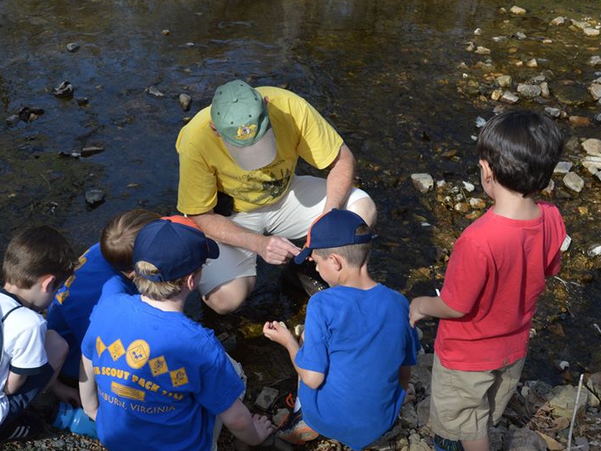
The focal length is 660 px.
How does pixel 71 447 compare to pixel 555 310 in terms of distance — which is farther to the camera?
pixel 555 310

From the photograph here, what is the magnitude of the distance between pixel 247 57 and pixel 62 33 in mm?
2493

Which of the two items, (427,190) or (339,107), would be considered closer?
(427,190)

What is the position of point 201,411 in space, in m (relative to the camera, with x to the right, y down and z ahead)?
(-0.48, 0.90, 3.18)

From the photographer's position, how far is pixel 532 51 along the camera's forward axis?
27.1ft

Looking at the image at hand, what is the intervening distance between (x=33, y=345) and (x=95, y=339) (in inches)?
10.9

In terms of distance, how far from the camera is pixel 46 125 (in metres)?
6.55

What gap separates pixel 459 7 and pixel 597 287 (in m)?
5.80

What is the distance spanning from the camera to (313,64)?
25.9 feet

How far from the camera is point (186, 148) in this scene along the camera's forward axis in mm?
4238

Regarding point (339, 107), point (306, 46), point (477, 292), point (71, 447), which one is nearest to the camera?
point (477, 292)

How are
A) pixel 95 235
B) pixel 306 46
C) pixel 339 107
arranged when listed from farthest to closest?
pixel 306 46
pixel 339 107
pixel 95 235

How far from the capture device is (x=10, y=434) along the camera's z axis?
3.26 metres

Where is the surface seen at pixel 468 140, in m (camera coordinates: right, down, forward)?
(1.62, -0.83, 6.52)

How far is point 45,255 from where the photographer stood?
307 cm

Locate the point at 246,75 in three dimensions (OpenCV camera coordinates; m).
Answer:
(-0.62, -1.71, 7.60)

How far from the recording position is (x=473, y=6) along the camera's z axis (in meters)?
9.61

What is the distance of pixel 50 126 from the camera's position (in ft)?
21.5

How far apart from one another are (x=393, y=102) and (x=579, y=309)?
3.15 metres

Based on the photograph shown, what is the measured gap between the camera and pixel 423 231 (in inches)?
215

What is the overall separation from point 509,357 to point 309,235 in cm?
105

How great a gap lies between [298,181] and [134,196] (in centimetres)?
168
